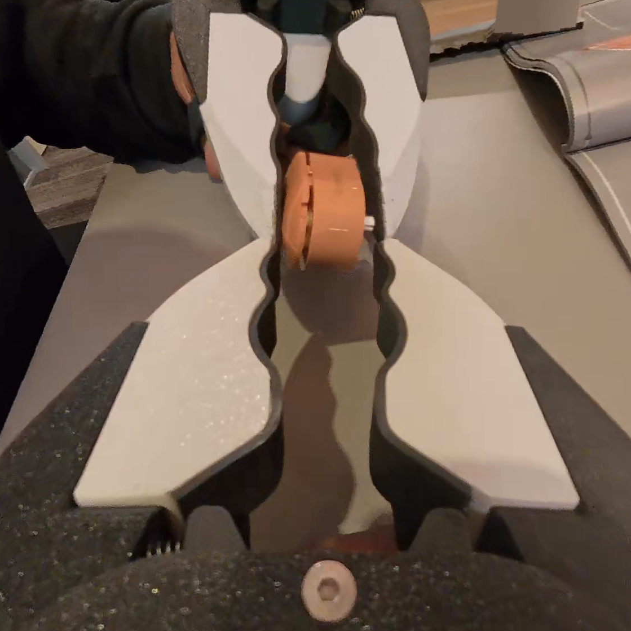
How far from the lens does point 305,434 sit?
0.622 feet

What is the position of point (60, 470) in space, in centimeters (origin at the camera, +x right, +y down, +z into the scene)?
(-3.6, 2.2, 6.8)

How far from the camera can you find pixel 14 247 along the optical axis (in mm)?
263

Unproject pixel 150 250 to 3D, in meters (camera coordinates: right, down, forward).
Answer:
(-0.106, -0.044, 0.292)

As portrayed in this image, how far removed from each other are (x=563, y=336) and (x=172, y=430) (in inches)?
6.28

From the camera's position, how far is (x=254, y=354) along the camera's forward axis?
8.7 centimetres

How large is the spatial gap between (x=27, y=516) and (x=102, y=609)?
20 millimetres

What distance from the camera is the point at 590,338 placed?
17.4 cm

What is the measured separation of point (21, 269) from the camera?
10.45 inches

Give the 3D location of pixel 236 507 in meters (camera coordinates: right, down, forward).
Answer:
(-0.012, 0.030, 0.076)

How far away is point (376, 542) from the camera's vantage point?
16.0 cm

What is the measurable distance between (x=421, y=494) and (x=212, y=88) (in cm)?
14.2

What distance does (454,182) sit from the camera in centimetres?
24.4

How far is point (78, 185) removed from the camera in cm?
208.8

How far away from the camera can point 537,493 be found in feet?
0.21
